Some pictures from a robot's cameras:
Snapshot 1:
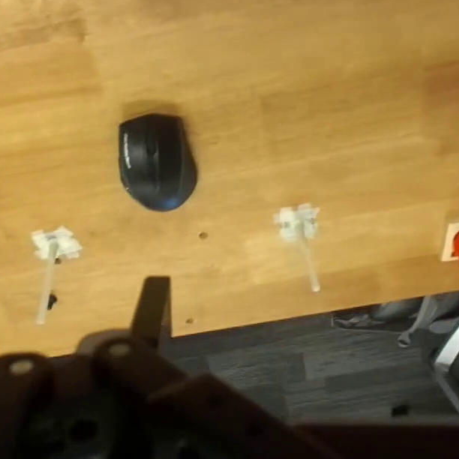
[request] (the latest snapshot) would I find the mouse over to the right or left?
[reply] left
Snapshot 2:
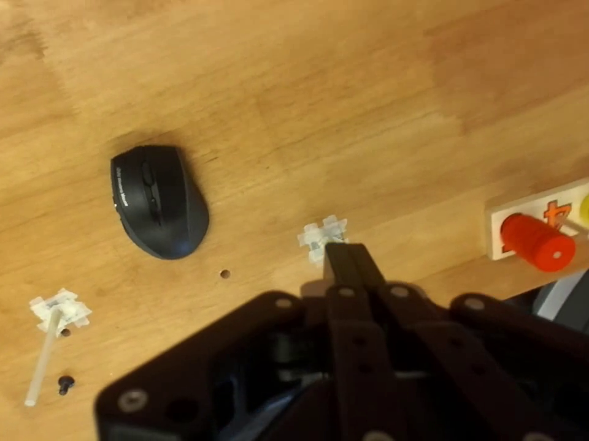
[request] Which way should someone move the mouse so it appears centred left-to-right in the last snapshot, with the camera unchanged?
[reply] right
